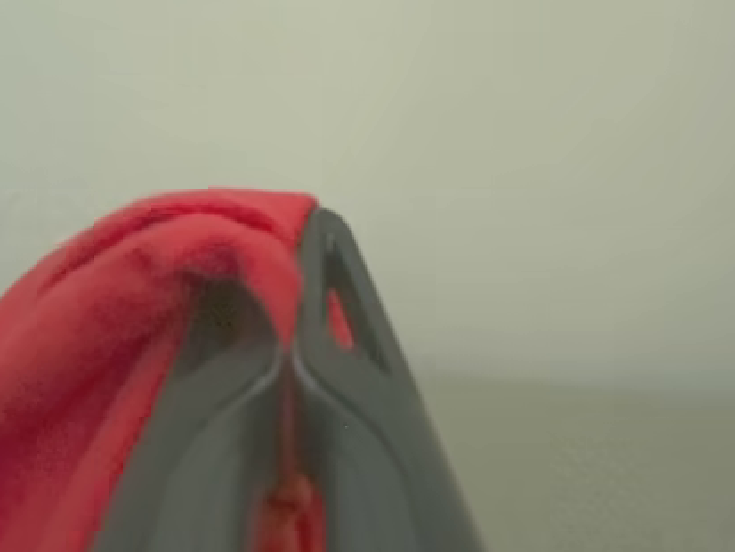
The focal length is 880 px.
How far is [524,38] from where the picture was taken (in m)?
0.668

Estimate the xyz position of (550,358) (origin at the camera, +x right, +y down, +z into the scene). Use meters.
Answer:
(0.166, 0.075, 0.808)

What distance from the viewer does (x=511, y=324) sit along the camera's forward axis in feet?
2.575

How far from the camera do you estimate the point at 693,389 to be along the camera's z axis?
0.849m

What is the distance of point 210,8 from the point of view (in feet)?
2.016

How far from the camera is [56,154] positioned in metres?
0.640

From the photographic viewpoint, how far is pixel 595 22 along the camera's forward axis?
2.212ft

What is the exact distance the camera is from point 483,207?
0.728 meters

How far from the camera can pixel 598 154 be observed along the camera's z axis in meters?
0.725

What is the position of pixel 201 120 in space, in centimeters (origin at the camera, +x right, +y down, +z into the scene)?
(-12.9, -12.0, 65.1)

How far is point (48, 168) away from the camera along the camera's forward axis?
25.33 inches

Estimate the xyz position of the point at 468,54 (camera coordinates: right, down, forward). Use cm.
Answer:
(7.8, -17.3, 66.7)
